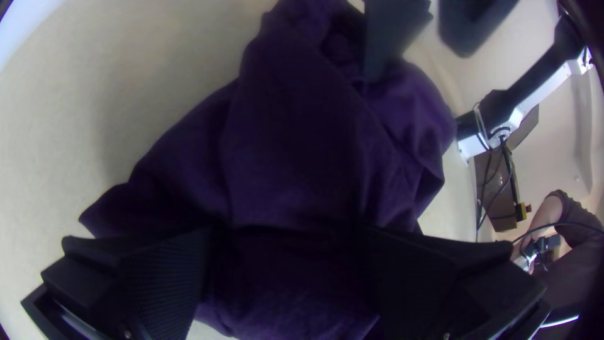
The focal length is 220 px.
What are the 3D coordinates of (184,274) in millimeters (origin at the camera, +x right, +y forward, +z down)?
(-38, 68, 37)

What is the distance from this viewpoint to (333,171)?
91mm

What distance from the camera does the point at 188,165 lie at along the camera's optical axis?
84 millimetres

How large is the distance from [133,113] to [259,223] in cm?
10.1

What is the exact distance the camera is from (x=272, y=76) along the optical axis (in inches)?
4.03

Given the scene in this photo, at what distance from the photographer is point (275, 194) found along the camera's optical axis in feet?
0.285

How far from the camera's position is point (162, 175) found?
82 mm

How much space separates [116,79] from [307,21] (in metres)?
0.136

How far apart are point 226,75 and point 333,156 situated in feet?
0.323

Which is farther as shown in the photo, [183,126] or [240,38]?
[240,38]

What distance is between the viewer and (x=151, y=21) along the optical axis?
4.65 inches

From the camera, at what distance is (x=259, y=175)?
8.7cm

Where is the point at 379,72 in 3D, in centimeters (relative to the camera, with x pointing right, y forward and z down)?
(5.0, 10.1, -5.5)

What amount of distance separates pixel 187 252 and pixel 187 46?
0.463 ft

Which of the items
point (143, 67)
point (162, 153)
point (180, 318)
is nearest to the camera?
point (180, 318)

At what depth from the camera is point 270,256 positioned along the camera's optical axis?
0.272 feet

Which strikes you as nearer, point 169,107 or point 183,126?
point 183,126

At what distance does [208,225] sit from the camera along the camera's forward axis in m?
0.082

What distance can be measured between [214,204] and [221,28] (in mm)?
147

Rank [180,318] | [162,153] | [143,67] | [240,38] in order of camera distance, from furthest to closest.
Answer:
[240,38], [143,67], [162,153], [180,318]

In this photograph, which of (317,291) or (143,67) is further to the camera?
(143,67)

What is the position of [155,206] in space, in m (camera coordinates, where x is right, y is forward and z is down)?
(-0.056, 0.079, 0.014)

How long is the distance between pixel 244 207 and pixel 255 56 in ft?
0.263
